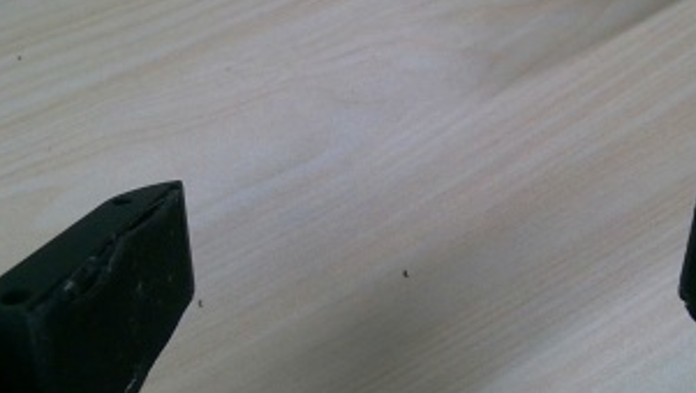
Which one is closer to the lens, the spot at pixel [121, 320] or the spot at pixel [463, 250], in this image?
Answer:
the spot at pixel [121, 320]
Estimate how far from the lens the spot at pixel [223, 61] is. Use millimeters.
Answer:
180 mm
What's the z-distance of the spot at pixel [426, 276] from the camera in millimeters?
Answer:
155 mm
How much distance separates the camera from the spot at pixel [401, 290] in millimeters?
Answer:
154 mm
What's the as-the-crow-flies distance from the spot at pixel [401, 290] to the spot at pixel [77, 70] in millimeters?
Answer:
136 mm
